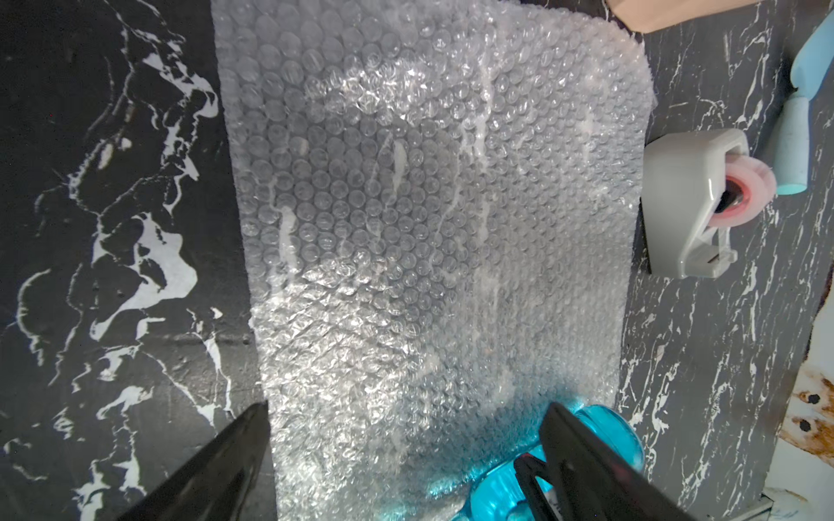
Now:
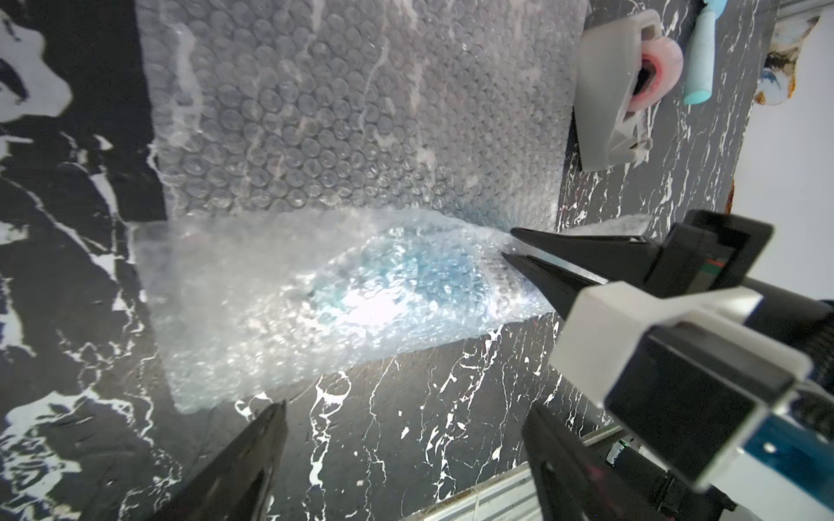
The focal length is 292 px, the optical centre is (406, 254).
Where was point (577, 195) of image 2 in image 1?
[646, 298]
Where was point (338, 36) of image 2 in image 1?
[413, 191]
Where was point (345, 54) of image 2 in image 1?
[417, 206]
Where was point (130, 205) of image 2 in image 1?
[231, 361]
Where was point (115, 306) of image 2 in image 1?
hidden
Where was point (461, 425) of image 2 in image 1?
out of view
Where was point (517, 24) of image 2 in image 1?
[585, 149]
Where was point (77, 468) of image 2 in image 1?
out of view
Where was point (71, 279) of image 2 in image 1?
[180, 427]
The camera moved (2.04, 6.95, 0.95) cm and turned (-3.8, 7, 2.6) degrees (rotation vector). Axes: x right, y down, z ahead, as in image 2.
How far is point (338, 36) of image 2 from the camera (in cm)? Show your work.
In image 1: (413, 191)
Lens distortion: small, but non-square pixels can throw off triangulation
Estimated depth ≈ 16.5 cm
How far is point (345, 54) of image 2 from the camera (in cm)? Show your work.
In image 1: (417, 206)
Lens distortion: small, but non-square pixels can throw off triangulation
Estimated depth ≈ 16.9 cm
